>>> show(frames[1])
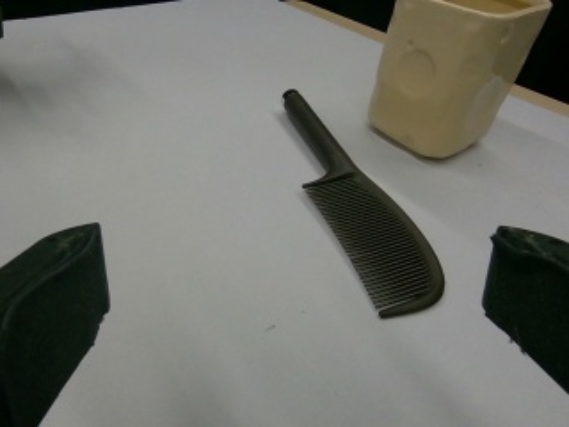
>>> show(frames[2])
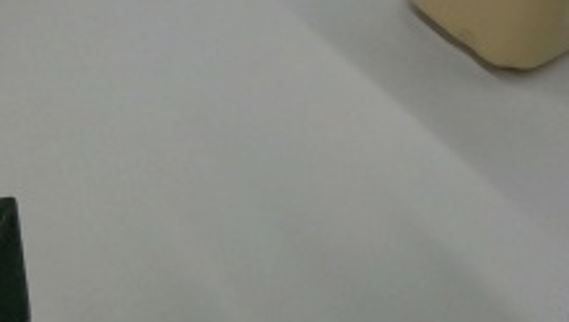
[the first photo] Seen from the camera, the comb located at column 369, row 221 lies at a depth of 9.6 inches.
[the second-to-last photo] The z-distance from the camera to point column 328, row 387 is 6.8 inches.
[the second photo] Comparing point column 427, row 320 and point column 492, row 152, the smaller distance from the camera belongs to point column 427, row 320.
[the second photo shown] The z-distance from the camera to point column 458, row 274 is 8.2 inches.
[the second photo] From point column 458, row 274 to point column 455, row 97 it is 3.5 inches.
